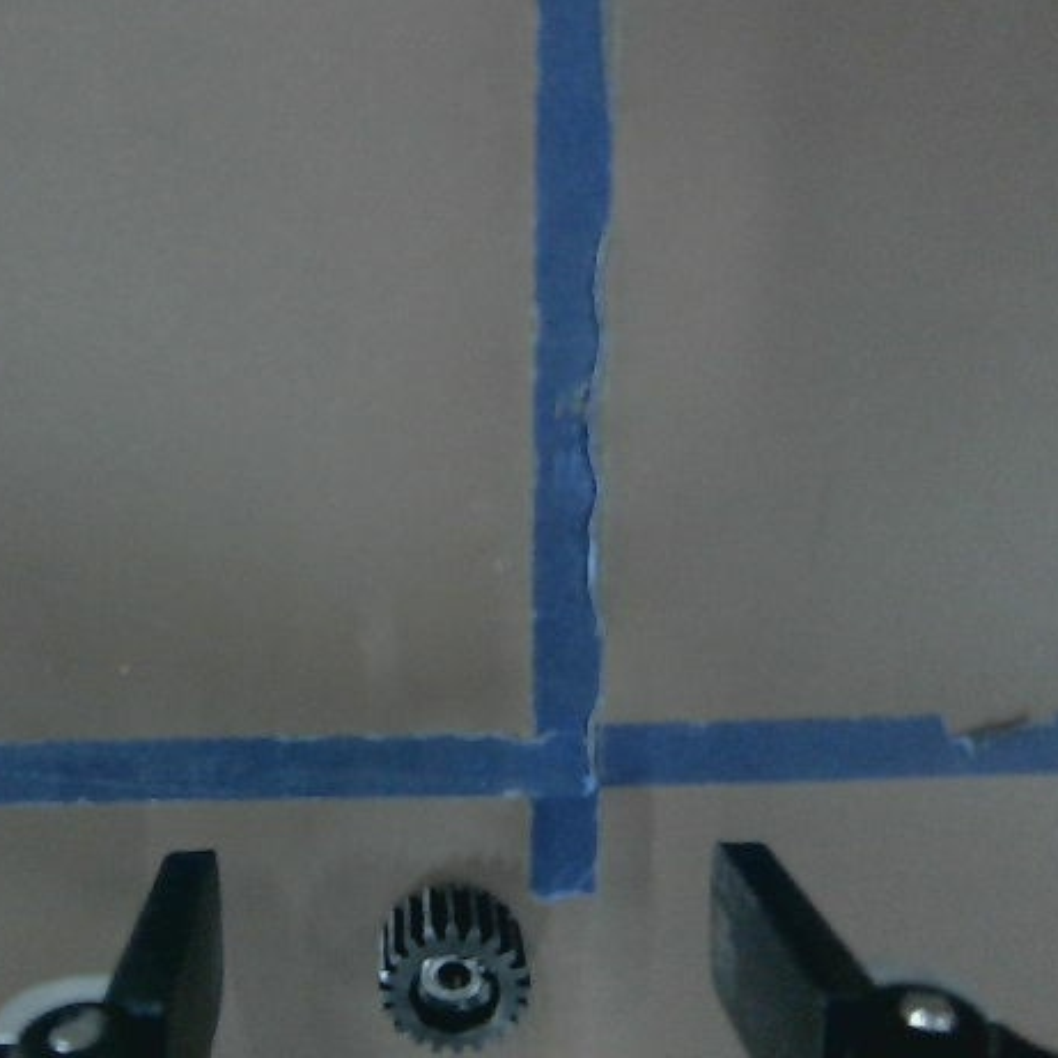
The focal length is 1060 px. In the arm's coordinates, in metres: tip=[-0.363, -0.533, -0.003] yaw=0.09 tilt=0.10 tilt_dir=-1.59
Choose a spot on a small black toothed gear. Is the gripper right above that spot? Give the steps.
Small black toothed gear: at (455, 967)
Going straight down, the gripper lands at: (460, 891)
Gap right in the picture ≈ 0.000 m
Gap up in the picture ≈ -0.013 m
Picture right, in the arm's axes = (cos(yaw), sin(yaw)) = (cos(0.09), sin(0.09)) = (0.996, 0.090)
Picture up, in the arm's axes = (-sin(yaw), cos(yaw)) = (-0.090, 0.996)
Move = gap right × picture right + gap up × picture up = 0.000 × (0.996, 0.090) + (-0.013) × (-0.090, 0.996) = (0.001, -0.013) m
New position = tip + move = (-0.363, -0.533) + (0.001, -0.013) = (-0.362, -0.546) m
Length of the move = √(0.001² + (-0.013)²) = 0.013 m
Lined up (within 0.02 m)? 0.013 < 0.02, so yes
